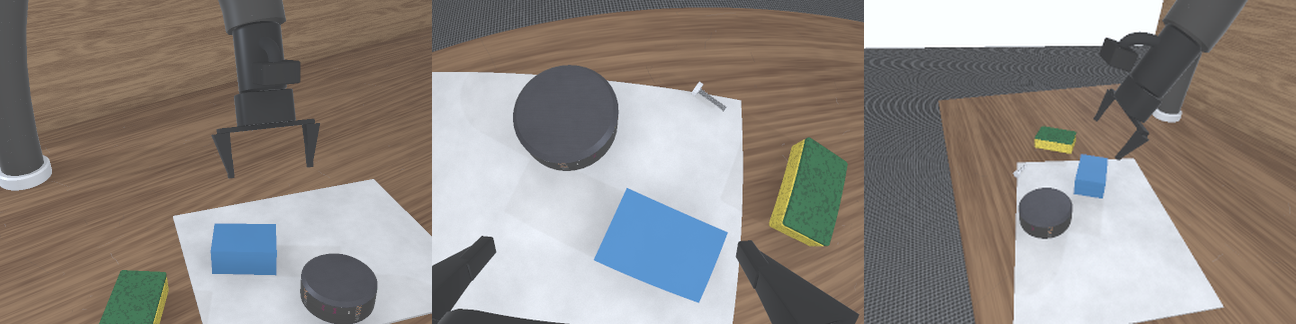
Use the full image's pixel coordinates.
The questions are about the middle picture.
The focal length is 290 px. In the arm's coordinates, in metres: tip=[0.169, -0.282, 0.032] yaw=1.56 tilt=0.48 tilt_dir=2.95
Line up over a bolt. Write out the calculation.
Bolt: at (706, 96)
Where the gripper would land: (610, 244)
Error right in the picture ≈ 0.085 m
Error up in the picture ≈ 0.130 m
Picture right, in the arm's axes = (cos(yaw), sin(yaw)) = (cos(1.56), sin(1.56)) = (0.011, 1.000)
Picture up, in the arm's axes = (-sin(yaw), cos(yaw)) = (-1.000, 0.011)
Move = error right × picture right + error up × picture up = 0.085 × (0.011, 1.000) + 0.130 × (-1.000, 0.011) = (-0.129, 0.086) m
New position = tip + move = (0.169, -0.282) + (-0.129, 0.086) = (0.040, -0.196) m
Length of the move = √((-0.129)² + 0.086²) = 0.155 m
Lined up already (within 0.02 m)? 0.155 ≥ 0.02, so no
